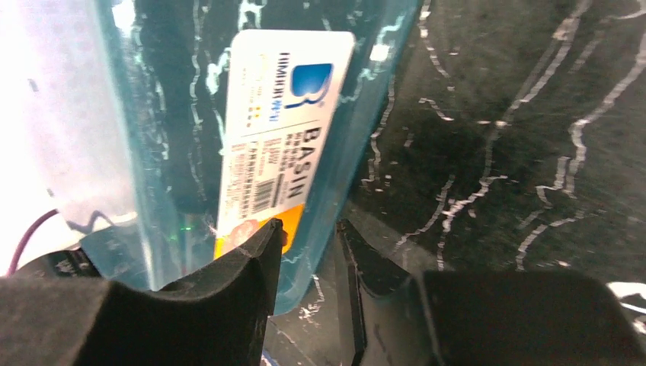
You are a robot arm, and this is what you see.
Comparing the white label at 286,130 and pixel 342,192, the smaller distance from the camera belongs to the white label at 286,130.
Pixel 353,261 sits 9.4 centimetres from the camera.
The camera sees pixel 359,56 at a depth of 13.0 centimetres.
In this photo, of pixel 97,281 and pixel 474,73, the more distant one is pixel 474,73.
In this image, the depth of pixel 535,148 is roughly 10.4 centimetres.
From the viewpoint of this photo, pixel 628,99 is 8.5 centimetres away.
